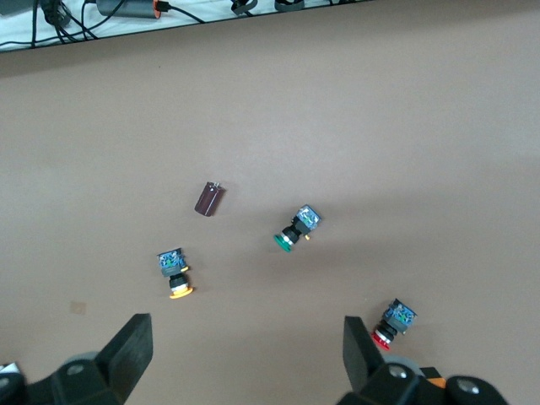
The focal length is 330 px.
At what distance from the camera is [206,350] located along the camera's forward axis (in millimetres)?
577

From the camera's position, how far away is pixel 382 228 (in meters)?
0.535

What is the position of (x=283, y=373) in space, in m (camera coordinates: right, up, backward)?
(0.021, -0.298, -0.571)

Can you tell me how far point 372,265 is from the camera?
542 millimetres

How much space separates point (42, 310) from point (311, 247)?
19.84 inches

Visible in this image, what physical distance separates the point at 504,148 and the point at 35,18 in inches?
31.00

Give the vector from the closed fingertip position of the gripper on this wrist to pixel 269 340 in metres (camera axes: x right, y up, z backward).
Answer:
(0.006, -0.178, -0.403)

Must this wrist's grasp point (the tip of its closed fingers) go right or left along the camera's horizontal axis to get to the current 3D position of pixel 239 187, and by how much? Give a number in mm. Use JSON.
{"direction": "left", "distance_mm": 44}

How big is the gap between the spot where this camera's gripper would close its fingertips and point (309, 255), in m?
0.392

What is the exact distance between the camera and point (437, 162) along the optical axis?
1.703ft

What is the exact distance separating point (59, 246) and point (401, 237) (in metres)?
0.594

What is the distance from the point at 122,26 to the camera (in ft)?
1.757

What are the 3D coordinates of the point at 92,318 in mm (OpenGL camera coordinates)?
(-326, -208, -587)

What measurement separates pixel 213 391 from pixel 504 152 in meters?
0.634

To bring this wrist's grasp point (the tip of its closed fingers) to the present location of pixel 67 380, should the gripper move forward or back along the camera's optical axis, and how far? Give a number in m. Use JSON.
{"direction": "back", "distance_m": 0.063}

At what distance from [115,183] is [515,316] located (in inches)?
27.85

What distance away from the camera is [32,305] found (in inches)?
23.34

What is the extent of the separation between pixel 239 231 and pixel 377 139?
272 mm

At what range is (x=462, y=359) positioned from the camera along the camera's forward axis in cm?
54.6

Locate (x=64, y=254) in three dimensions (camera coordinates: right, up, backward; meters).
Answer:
(-0.372, -0.091, -0.580)

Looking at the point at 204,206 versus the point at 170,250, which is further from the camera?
the point at 170,250

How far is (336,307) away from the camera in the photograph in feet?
1.814

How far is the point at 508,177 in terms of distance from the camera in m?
0.514

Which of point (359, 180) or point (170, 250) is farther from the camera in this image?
point (170, 250)
